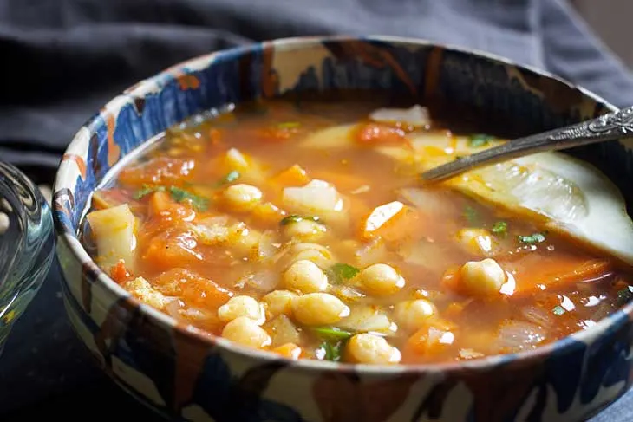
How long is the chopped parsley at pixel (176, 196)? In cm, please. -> 1.9 cm
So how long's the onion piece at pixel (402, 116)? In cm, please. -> 1.9 cm
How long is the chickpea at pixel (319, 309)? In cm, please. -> 1.4 cm
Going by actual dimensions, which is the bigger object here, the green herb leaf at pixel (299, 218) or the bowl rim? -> The bowl rim
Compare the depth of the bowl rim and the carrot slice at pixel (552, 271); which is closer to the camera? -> The bowl rim
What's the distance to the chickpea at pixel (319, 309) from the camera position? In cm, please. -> 33.4 cm
